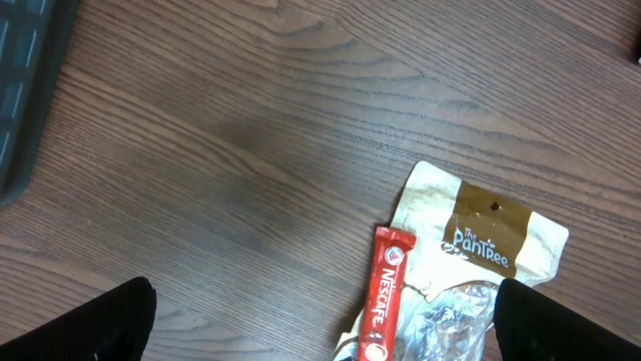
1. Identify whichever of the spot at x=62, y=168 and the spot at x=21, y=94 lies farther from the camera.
the spot at x=62, y=168
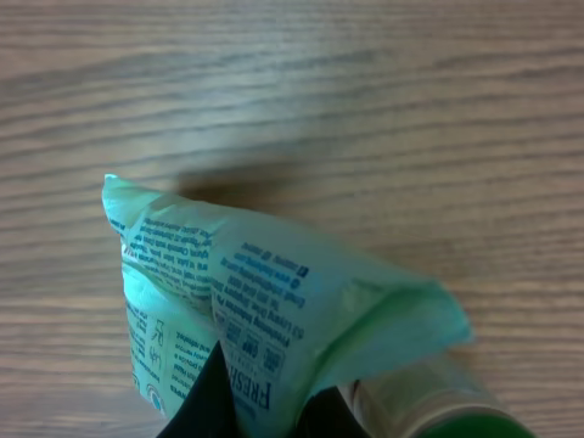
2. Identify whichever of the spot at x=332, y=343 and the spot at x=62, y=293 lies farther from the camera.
the spot at x=62, y=293
